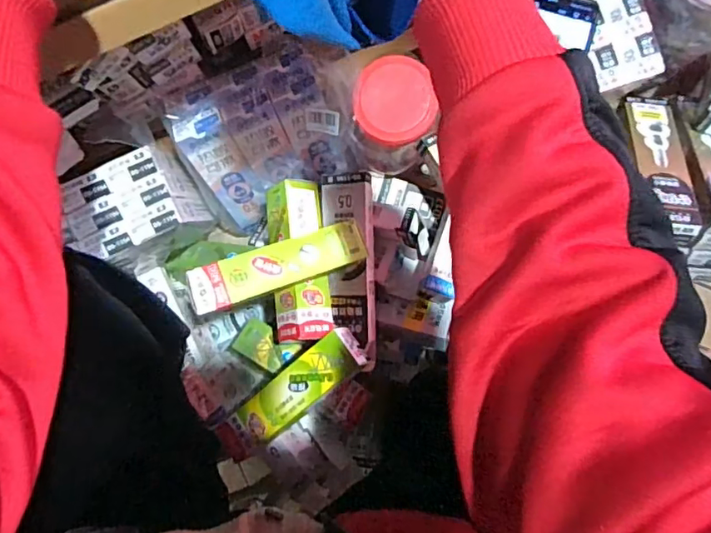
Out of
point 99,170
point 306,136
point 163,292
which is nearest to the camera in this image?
point 99,170

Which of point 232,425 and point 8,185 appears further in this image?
point 232,425

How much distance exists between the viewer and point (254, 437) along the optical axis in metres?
0.588

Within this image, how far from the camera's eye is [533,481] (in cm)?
23.1

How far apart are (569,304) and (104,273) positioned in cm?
31.1

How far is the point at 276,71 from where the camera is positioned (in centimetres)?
58.4

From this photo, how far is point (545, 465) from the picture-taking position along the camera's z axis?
0.752 feet

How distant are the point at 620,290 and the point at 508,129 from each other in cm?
9.5

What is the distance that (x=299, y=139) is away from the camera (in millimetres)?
631

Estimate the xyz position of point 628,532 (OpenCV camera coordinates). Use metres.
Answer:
(0.102, 0.099, 0.203)

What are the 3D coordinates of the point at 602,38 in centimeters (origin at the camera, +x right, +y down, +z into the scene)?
(25.9, -23.9, 57.2)

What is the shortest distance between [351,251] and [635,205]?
324 mm

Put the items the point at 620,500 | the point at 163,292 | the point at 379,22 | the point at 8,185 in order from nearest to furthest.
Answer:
the point at 620,500 < the point at 8,185 < the point at 379,22 < the point at 163,292

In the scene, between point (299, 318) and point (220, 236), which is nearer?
point (299, 318)

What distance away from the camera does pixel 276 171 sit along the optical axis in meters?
0.661

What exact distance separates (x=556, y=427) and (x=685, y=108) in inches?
21.91

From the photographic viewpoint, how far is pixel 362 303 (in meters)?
0.601

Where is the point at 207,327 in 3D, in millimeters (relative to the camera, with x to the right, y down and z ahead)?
(-199, 82, 731)

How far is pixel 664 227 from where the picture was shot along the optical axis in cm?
26.9

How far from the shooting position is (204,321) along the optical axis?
0.728 meters

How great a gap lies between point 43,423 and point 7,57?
0.636 feet

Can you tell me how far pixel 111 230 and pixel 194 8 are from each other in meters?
0.267

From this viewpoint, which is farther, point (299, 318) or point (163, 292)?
point (163, 292)
